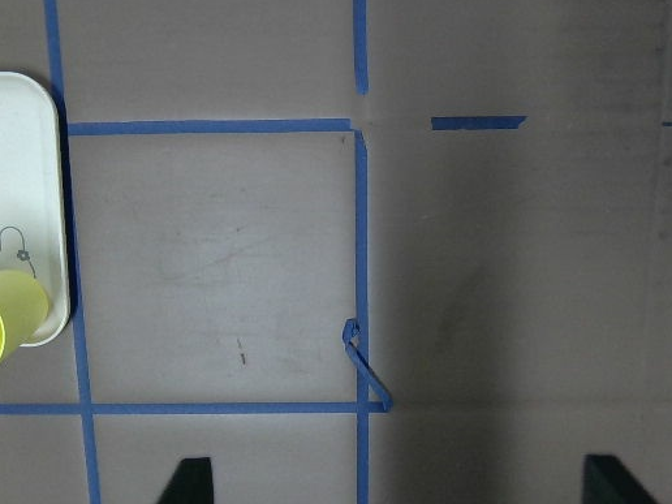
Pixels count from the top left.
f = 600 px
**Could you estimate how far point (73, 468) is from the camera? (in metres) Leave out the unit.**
0.542

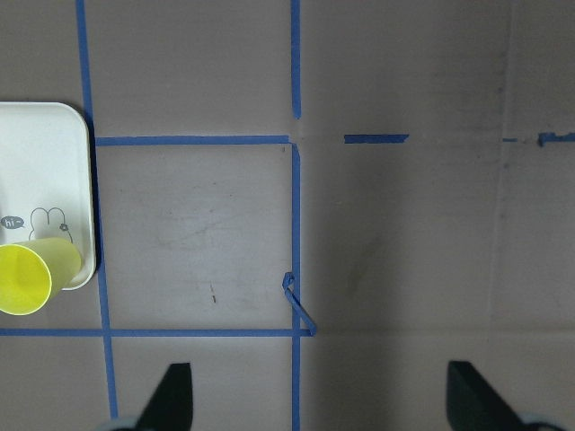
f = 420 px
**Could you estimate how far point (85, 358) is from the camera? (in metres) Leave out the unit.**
0.530

